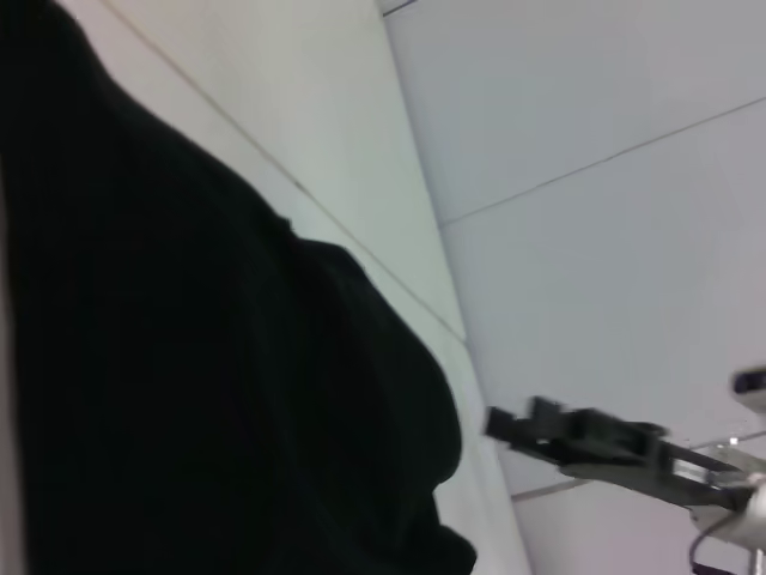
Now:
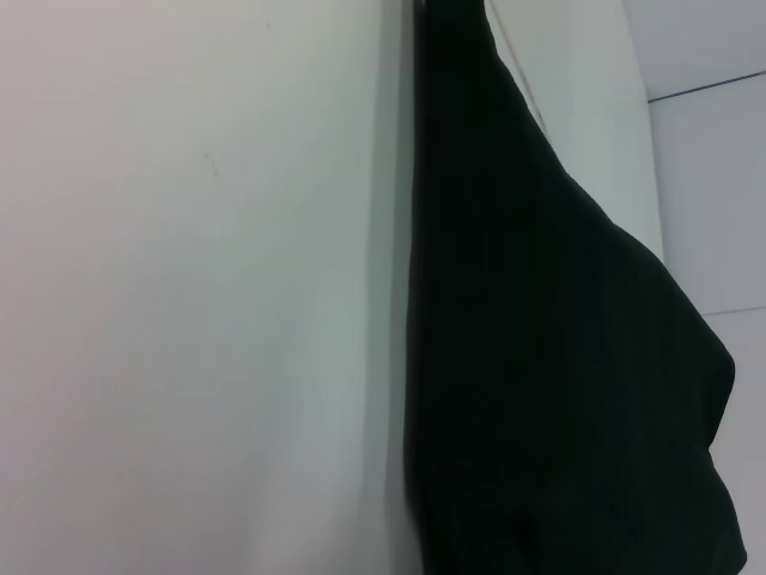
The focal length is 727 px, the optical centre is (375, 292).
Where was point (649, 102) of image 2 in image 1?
[384, 15]
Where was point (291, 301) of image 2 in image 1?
out of view
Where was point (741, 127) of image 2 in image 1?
[465, 30]
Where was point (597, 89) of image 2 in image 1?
[299, 37]
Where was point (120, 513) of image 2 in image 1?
out of view
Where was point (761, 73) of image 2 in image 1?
out of view
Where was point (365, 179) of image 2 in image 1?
out of view
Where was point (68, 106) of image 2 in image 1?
out of view
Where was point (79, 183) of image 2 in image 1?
out of view
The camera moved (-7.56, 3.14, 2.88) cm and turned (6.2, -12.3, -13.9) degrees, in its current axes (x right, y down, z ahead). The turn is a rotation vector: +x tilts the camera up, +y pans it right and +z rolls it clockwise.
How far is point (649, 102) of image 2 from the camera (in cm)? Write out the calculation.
Match in image 1: (384, 15)
Lens distortion: small
With the camera's turn undone = (384, 15) rotated by (-6.2, 12.3, 13.9) degrees = (596, 122)
Shift in x = 596 - 649 = -53 px
Pixels from centre = 596 - 375 = 221 px
Depth = (focal length × move right - pixels from centre × move ahead) / shift = (727 × (-7.56) - 221 × 2.88) / (-53) = (-5496.12 - 636.48) / (-53) = -6132.6 / (-53) = 115.7 cm
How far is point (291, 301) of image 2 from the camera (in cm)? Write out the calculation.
Match in image 1: out of view, so can't triangulate
Estimated depth ≈ 16.7 cm
